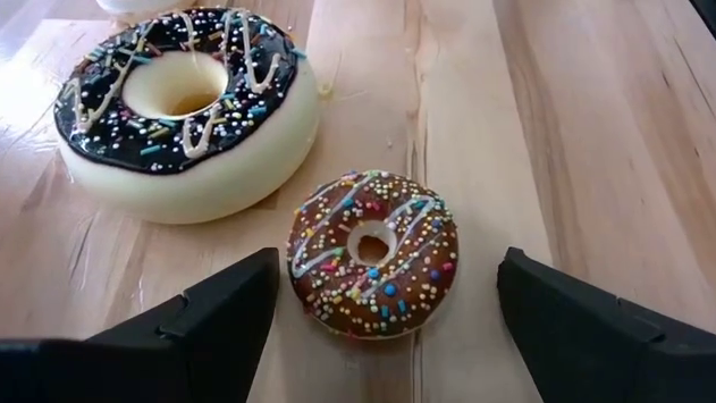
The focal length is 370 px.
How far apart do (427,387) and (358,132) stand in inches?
3.48

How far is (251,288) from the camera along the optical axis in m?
0.084

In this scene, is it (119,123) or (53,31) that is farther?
(53,31)

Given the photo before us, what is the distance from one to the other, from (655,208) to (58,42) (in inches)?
9.98

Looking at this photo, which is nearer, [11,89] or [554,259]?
[554,259]

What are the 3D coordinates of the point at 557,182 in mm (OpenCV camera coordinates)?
(69, -7, 125)

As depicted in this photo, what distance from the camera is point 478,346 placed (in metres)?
0.100

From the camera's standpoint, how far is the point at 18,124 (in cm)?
14.5

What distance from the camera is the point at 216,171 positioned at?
102 mm

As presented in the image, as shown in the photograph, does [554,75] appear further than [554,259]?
Yes

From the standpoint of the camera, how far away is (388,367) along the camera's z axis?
0.322 feet

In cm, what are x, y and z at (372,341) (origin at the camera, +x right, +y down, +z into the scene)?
(0.4, 3.9, 10.1)

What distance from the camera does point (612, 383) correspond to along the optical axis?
63mm

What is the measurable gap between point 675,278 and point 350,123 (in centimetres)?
11.6

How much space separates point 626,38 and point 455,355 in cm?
16.0

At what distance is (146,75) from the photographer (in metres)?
0.118

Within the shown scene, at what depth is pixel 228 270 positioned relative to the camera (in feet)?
0.285

